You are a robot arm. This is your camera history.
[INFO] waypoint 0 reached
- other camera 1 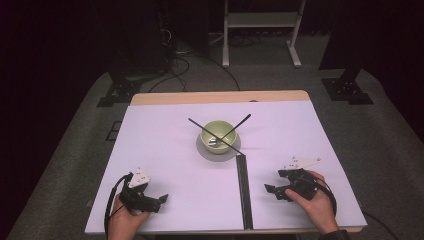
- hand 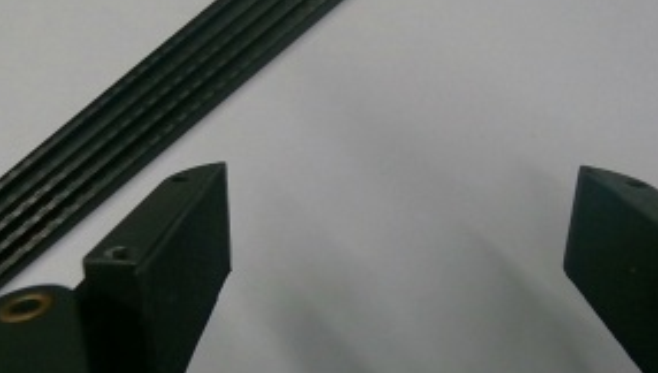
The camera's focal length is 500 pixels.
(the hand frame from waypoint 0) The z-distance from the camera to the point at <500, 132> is 13.4 centimeters.
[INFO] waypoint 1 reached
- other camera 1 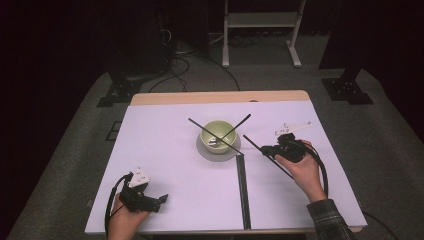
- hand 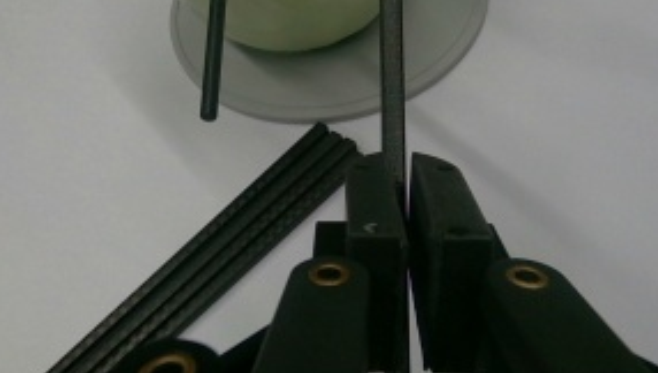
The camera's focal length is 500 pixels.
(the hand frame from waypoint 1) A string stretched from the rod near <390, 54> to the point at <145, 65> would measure 16.8 centimeters.
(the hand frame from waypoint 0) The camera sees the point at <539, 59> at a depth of 14.1 centimeters.
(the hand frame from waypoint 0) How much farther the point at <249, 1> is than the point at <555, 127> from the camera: 3.0 centimeters.
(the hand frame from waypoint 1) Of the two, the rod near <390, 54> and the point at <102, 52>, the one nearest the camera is the rod near <390, 54>.
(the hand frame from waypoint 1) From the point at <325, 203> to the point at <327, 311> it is 13.6 centimeters.
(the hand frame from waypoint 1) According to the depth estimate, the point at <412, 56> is 22.0 centimeters from the camera.
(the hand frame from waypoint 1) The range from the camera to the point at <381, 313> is 7.9 centimeters.
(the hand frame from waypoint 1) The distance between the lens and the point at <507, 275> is 6.9 centimeters.
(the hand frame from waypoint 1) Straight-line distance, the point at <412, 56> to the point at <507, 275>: 16.7 centimeters.
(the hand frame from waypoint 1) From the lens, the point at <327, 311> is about 6.4 centimeters away.
